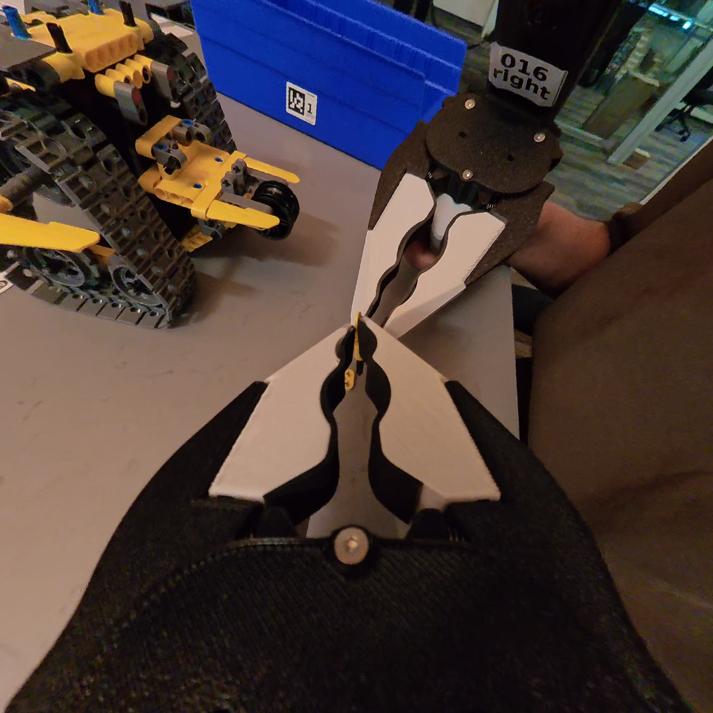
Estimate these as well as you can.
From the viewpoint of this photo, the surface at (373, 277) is seventeen centimetres away.
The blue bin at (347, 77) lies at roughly thirty-two centimetres from the camera.
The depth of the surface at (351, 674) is four centimetres.
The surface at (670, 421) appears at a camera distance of fifteen centimetres.
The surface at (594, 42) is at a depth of twelve centimetres.
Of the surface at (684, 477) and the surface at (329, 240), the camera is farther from the surface at (329, 240).
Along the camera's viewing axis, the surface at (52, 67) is twelve centimetres out.
